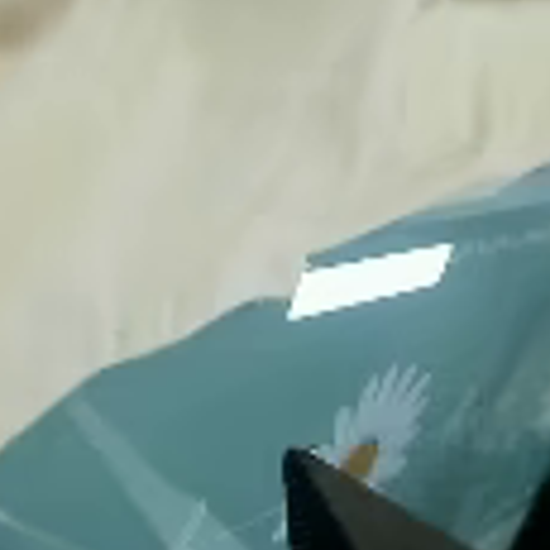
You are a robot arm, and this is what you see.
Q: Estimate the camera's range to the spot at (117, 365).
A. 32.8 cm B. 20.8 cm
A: A
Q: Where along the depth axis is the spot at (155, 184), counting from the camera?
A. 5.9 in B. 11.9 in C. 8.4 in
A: B
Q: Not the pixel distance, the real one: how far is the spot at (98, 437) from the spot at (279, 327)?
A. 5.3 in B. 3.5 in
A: B
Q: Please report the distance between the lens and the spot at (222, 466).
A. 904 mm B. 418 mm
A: B
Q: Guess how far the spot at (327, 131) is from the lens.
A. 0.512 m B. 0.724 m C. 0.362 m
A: C
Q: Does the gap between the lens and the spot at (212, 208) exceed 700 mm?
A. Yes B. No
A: B
